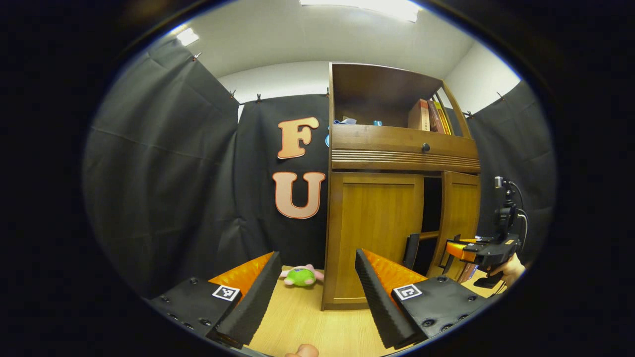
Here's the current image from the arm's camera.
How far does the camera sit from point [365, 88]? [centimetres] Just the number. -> 72.2
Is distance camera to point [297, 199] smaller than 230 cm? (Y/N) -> Y
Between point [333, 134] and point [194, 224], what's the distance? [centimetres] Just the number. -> 76.0
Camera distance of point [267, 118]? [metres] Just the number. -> 1.084
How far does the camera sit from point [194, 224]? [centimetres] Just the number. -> 56.8
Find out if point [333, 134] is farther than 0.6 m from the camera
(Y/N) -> N
